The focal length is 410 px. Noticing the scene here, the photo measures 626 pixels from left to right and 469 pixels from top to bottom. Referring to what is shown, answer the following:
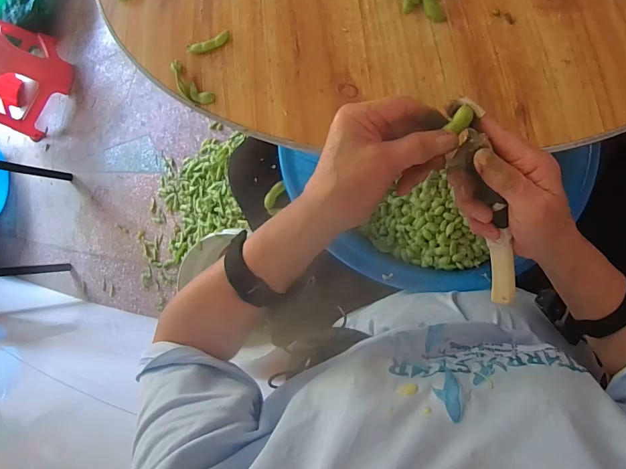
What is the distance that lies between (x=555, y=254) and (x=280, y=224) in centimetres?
20.9

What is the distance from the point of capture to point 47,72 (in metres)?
1.37

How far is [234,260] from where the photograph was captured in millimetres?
334

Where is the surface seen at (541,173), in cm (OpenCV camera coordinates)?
(16.2, -4.0, 25.9)

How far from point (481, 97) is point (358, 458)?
12.24 inches

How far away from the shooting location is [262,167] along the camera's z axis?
0.59m

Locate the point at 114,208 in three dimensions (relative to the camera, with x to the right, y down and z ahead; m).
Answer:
(-0.739, -0.062, 1.396)

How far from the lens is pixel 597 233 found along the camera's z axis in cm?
77.2

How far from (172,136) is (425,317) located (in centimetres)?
113.8

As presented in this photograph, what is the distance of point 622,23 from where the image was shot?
284 mm

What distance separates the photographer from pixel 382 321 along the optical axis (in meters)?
0.45

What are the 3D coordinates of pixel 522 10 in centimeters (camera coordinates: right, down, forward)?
(19.7, -21.4, 31.6)

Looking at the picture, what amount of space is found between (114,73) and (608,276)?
1.63 meters

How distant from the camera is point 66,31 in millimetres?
1435

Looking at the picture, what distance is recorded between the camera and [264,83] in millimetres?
392

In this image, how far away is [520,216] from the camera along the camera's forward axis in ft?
0.87
